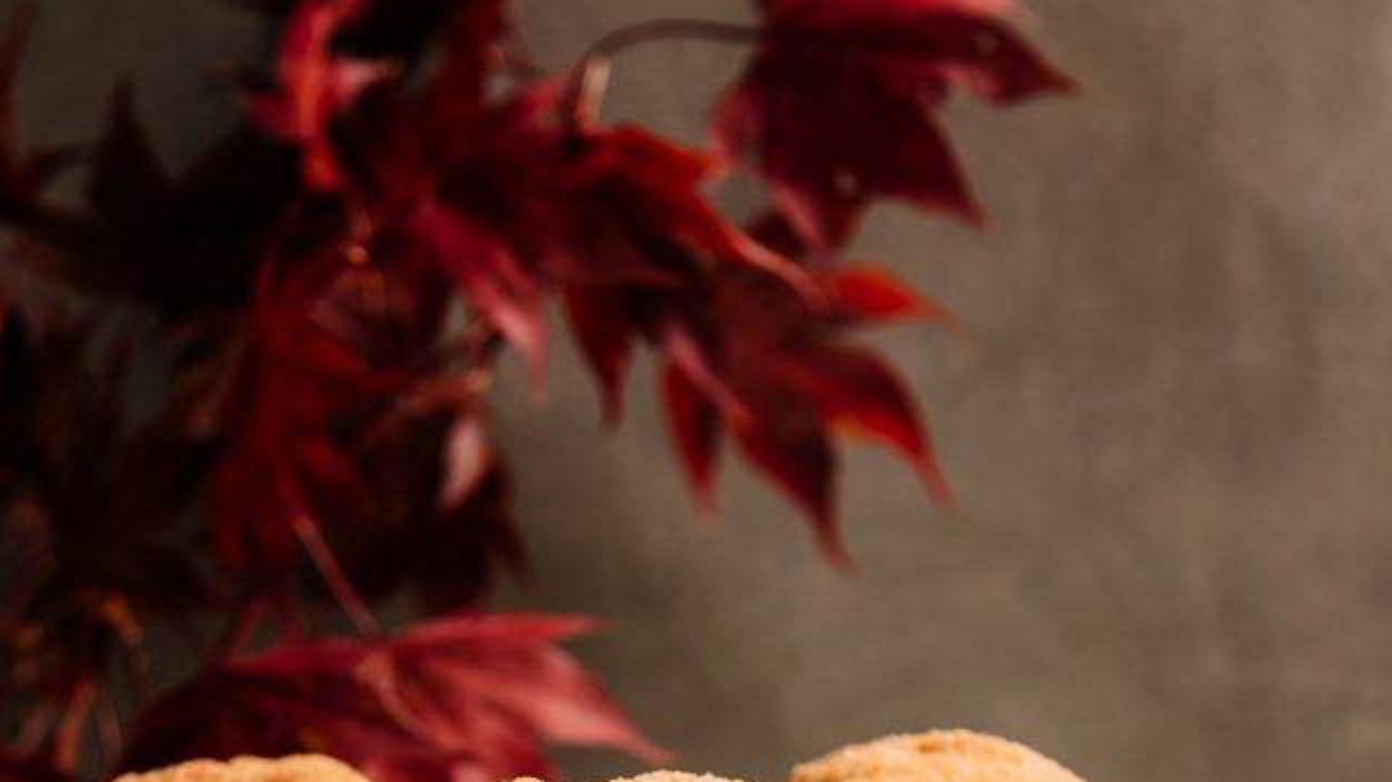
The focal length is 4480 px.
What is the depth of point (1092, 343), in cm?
87.3
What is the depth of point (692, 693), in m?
0.886
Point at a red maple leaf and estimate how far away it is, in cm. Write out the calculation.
Pixel: (402, 704)
Edge pixels: (139, 723), (611, 699)
Size in the image = sqrt((611 - 139)**2 + (723 - 699)**2) = 473 px
Physical size ~ 7.7 cm
Distance = focal length * physical size / size in the image = 4480 * 7.7 / 473 = 72.9 cm
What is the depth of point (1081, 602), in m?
0.882
